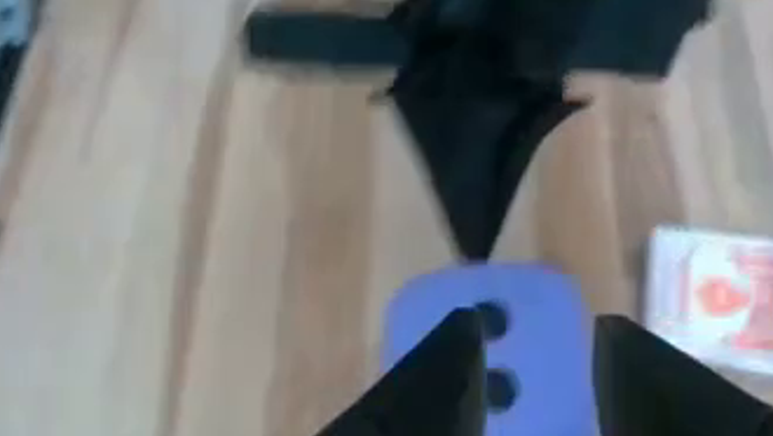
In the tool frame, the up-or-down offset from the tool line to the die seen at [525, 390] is 10.7 centimeters down.
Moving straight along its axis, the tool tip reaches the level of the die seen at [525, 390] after 14.8 centimeters.
